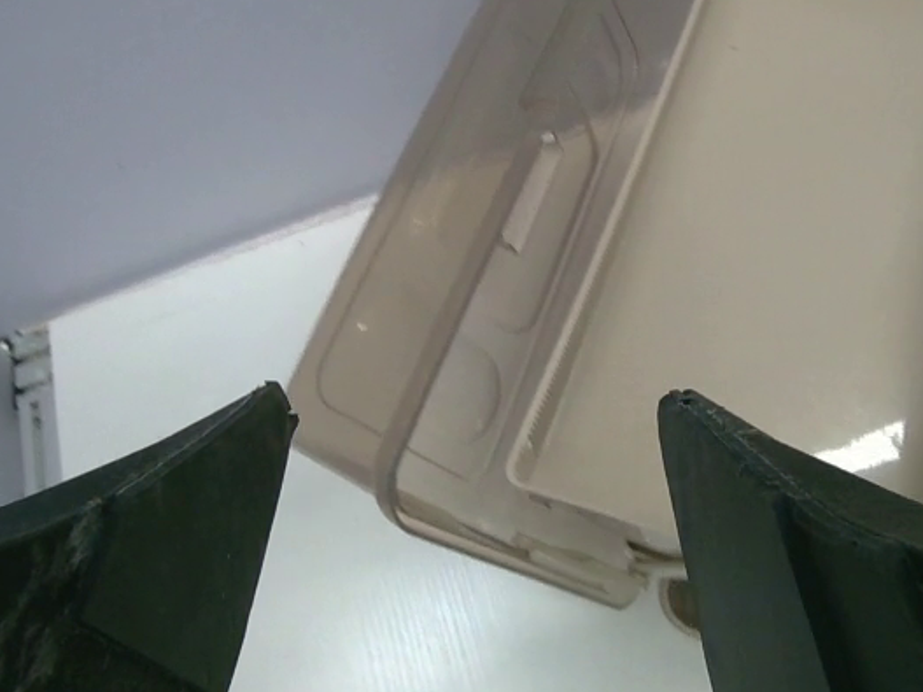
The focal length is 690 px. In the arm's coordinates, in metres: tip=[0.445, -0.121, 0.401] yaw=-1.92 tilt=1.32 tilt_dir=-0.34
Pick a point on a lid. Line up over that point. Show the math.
Lid: pixel (477, 400)
Where the gripper would land: (512, 530)
Gap right in the picture ~ -0.016 m
Gap up in the picture ~ 0.062 m
Picture right, in the arm's axes = (cos(yaw), sin(yaw)) = (cos(-1.92), sin(-1.92)) = (-0.342, -0.940)
Picture up, in the arm's axes = (-sin(yaw), cos(yaw)) = (0.940, -0.342)
Move = gap right * picture right + gap up * picture up = -0.016 * (-0.342, -0.940) + 0.062 * (0.940, -0.342) = (0.064, -0.006) m
New position = tip + move = (0.445, -0.121) + (0.064, -0.006) = (0.509, -0.127) m
Distance to move = sqrt(0.064**2 + (-0.006)**2) = 0.064 m
Lined up to begin with (within 0.02 m)? 0.064 >= 0.02, so no
